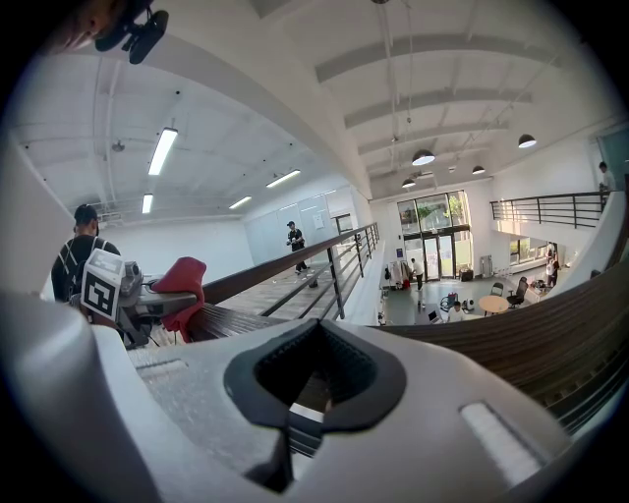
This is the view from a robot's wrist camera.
**Question:** Which is farther away in this picture, the spot at pixel x=432, y=129 or the spot at pixel x=336, y=125?
**Answer:** spot at pixel x=432, y=129

**Question:** What's the depth of the spot at pixel x=220, y=210 in this frame? In m, please. Digits only.
**Answer:** 5.37

**Question:** In this photo, does the spot at pixel x=282, y=151 lie less than 6 m from the point the shot was taken from?
**Answer:** yes

**Question:** What depth would a depth sensor at the camera report for the spot at pixel x=198, y=146? In m, please. Digits only.
**Answer:** 2.38

